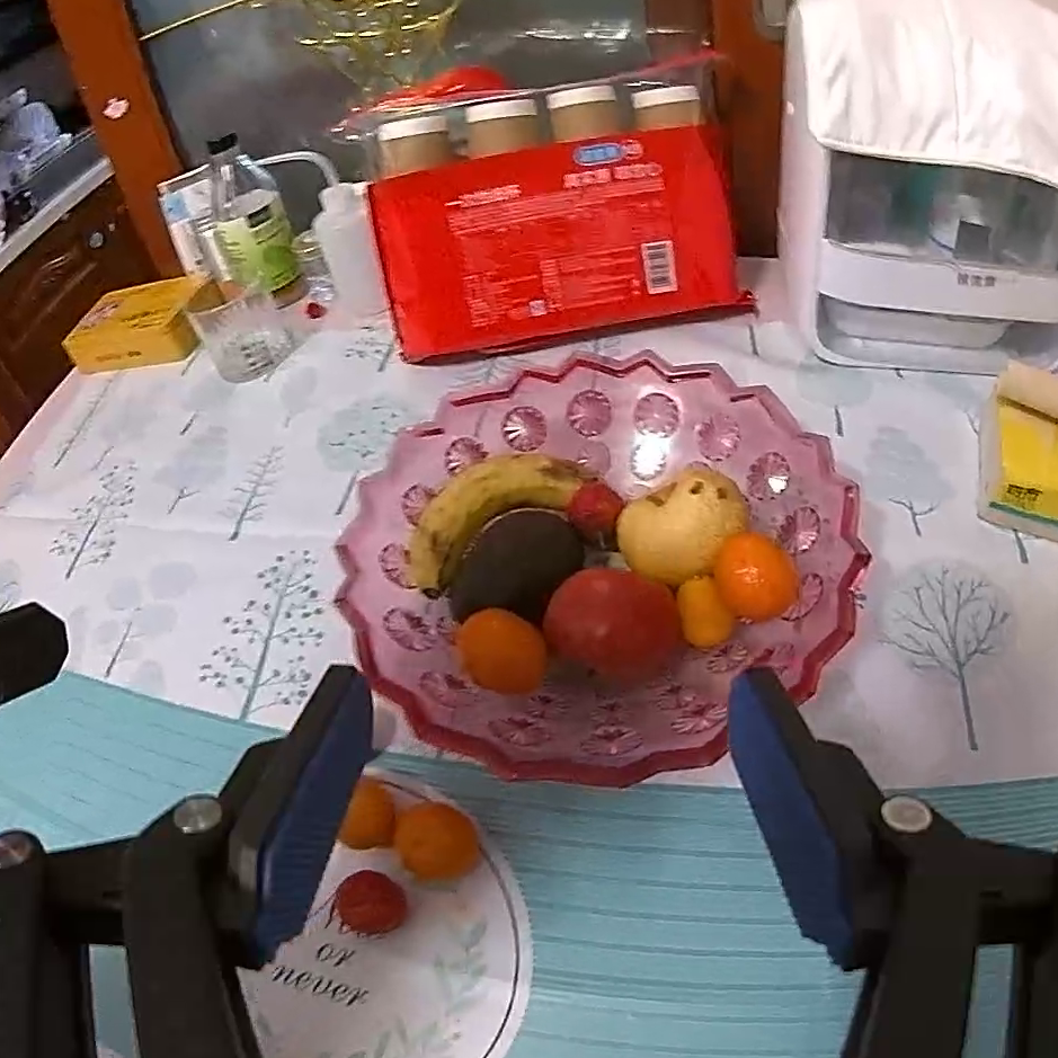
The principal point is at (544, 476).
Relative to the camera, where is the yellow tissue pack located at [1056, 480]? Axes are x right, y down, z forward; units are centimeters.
[31.9, -1.0, 34.7]
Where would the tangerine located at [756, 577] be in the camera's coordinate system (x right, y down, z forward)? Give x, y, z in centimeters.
[10.0, 3.9, 31.9]
